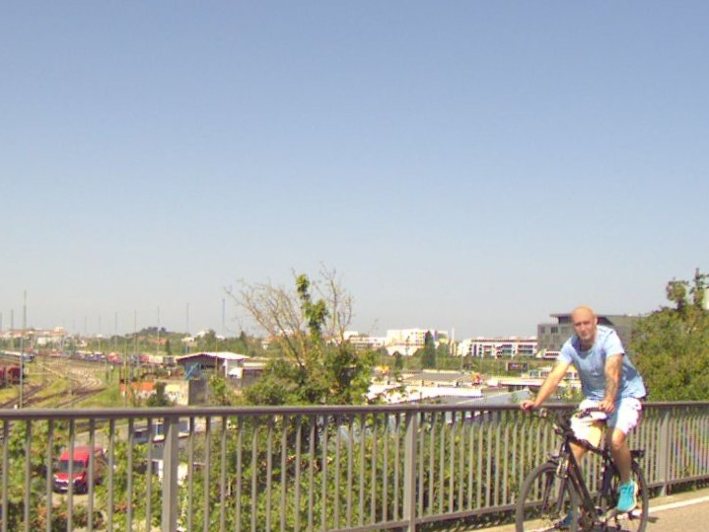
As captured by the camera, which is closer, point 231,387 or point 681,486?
point 681,486

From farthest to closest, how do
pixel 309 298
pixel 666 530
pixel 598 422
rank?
pixel 309 298, pixel 666 530, pixel 598 422

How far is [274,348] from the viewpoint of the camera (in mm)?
15501

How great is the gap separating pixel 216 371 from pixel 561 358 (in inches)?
341

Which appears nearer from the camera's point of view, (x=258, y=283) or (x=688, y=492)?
(x=688, y=492)

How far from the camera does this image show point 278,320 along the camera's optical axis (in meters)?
14.5

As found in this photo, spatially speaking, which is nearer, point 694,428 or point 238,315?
point 694,428

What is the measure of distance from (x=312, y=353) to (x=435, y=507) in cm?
718

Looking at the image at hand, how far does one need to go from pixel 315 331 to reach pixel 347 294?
108 centimetres

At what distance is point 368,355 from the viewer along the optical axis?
15.4 m

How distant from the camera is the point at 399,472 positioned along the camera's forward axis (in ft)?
24.1

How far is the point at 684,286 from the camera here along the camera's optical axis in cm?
4786

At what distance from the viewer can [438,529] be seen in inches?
309

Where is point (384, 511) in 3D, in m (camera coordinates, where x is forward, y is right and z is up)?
(8.01, 0.24, -1.94)

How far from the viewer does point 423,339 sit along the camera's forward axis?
1677cm

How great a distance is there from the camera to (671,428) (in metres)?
11.1

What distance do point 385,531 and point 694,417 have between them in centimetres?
663

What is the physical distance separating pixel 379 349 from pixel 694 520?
22.8 ft

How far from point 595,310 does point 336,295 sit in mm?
9080

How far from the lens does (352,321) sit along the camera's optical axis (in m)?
14.9

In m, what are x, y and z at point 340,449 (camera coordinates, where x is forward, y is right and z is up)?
(8.06, -0.12, -1.46)

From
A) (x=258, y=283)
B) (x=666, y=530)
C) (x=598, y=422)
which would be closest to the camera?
(x=598, y=422)

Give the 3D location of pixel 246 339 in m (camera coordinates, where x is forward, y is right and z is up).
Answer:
(15.29, -1.72, -1.10)
